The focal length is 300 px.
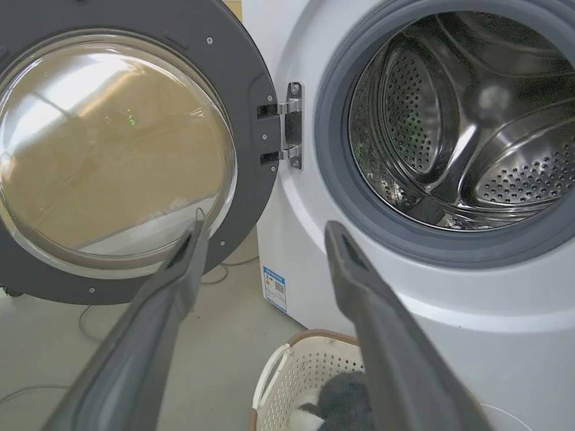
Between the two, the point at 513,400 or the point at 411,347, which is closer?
the point at 411,347

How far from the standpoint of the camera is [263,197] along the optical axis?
0.48m

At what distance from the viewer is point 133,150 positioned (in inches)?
13.03

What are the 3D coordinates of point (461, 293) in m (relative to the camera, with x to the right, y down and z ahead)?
(0.232, 0.104, 0.408)

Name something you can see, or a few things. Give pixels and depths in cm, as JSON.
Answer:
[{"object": "hinge", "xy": [291, 125], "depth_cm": 46.7}]

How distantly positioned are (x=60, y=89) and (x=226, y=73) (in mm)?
193

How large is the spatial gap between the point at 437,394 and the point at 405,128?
2.556 feet

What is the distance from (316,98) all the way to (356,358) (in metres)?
0.44

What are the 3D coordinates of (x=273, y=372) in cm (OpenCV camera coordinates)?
(-2.3, 25.5, 47.2)

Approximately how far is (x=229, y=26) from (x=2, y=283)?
1.450 feet

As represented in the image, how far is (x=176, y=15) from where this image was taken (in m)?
0.32

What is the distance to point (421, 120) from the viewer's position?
0.71 m

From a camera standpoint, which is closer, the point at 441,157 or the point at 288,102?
the point at 288,102

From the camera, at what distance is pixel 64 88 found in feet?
0.93

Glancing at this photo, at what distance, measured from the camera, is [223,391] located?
22.58 inches

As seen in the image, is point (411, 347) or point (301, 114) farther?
point (301, 114)

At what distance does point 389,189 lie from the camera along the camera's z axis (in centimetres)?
72.9

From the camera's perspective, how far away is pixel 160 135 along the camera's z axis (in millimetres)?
340
